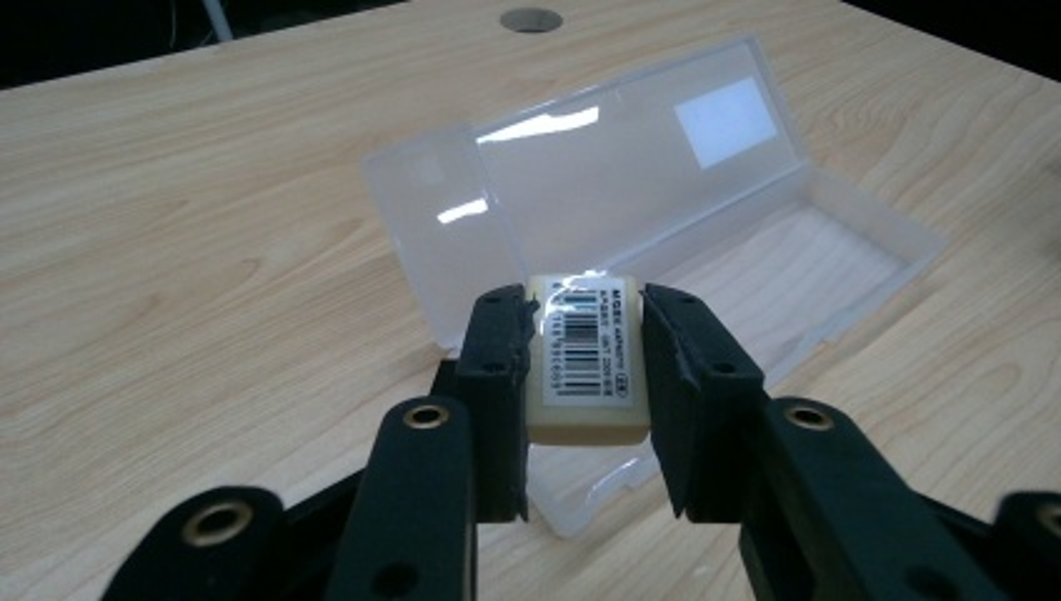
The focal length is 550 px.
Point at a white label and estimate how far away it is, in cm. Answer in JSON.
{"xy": [584, 316], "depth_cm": 10.8}
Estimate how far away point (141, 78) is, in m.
0.36
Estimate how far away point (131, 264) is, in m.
0.25
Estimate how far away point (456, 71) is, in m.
0.37
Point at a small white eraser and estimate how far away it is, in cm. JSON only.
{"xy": [586, 391], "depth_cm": 9.5}
